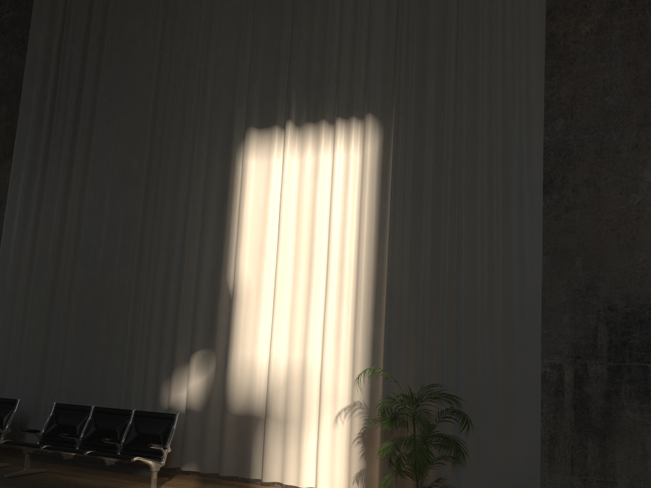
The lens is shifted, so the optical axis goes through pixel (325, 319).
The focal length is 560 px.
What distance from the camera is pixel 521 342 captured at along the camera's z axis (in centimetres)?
570

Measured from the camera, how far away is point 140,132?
7.83 m

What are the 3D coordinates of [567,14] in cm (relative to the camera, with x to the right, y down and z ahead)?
(264, -332, 609)

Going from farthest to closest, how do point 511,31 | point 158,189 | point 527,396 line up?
point 158,189 → point 511,31 → point 527,396

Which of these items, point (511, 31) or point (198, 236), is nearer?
point (511, 31)

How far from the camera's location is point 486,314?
5859mm

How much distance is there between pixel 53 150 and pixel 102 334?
3.02 meters

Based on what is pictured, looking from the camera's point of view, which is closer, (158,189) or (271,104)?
(271,104)

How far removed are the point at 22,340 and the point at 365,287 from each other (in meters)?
5.23

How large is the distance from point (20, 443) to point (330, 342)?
11.7 ft

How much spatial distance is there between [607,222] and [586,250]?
345mm

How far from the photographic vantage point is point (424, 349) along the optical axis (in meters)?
6.04

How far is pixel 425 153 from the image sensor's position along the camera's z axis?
630 centimetres

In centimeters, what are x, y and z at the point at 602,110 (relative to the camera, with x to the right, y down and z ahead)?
(290, -219, 585)

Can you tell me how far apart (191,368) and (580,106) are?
535cm

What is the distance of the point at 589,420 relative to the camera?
18.1 feet

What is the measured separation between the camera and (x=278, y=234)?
6.91 metres

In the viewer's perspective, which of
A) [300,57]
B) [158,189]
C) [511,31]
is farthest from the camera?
[158,189]

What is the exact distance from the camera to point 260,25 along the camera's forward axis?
7.30 m

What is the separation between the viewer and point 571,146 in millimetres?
5911

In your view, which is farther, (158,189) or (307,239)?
(158,189)

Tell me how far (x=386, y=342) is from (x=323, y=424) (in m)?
1.18

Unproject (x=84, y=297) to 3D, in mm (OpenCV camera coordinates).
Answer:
(-3372, -315, 7830)
